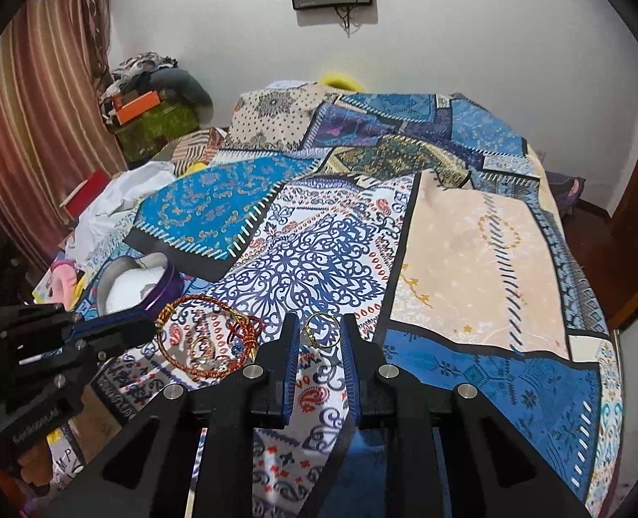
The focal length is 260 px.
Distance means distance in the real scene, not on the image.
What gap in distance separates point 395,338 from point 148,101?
1.67 m

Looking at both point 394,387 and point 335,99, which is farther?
point 335,99

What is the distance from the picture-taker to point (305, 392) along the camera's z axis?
5.07 inches

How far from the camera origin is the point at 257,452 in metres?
0.10

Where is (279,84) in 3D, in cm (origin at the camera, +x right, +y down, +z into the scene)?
(-11.2, -50.2, 61.8)

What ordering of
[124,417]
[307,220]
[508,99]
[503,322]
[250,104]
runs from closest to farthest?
[124,417], [503,322], [307,220], [250,104], [508,99]

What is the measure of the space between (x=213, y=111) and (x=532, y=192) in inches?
71.80

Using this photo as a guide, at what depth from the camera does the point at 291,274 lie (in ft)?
0.58

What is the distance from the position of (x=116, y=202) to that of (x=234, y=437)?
0.88m

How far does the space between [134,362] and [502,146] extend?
2.382 feet

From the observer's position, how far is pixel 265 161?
0.42 metres

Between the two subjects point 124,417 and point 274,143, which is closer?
point 124,417

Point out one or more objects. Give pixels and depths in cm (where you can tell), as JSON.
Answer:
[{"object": "bracelet", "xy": [198, 346]}, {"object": "gold ring", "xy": [320, 330]}, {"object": "tin", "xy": [135, 283], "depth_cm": 21.6}, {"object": "patchwork bedspread", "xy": [470, 242], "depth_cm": 21.8}]

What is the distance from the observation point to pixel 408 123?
0.56 m

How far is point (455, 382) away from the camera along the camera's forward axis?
0.399 ft

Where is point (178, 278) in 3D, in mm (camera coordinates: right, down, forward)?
(-139, 19, 229)

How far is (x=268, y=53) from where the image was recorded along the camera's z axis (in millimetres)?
1107

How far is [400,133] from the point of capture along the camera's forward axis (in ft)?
1.75
